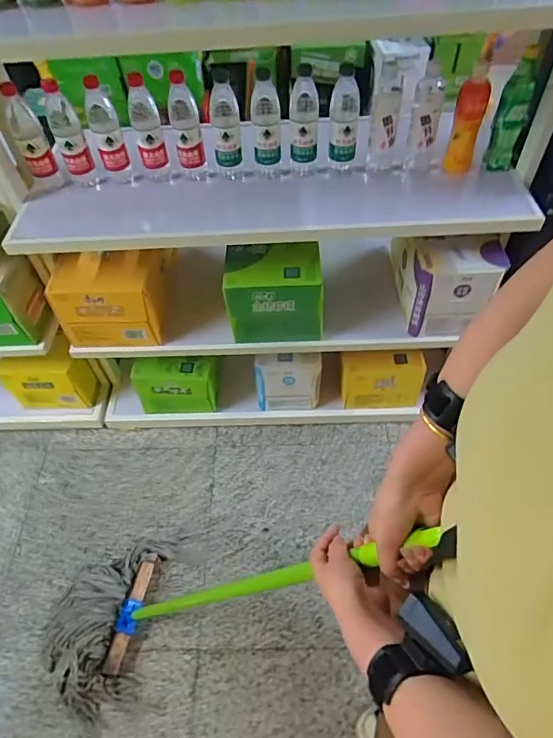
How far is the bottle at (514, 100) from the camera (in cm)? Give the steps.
Edge pixels: (533, 44), (494, 171)
Physical size: about 28.5 cm
Size in the image = sqrt((533 - 494)^2 + (171 - 44)^2) = 133 px
Focal length: about 470 px
Depth = focal length * physical size / size in the image = 470 * 28.5 / 133 = 100.7 cm
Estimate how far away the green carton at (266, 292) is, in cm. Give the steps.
Edge pixels: (222, 290), (323, 290)
Physical size: about 26.1 cm
Size in the image = 323 - 222 = 101 px
Depth = focal length * physical size / size in the image = 470 * 26.1 / 101 = 121.5 cm
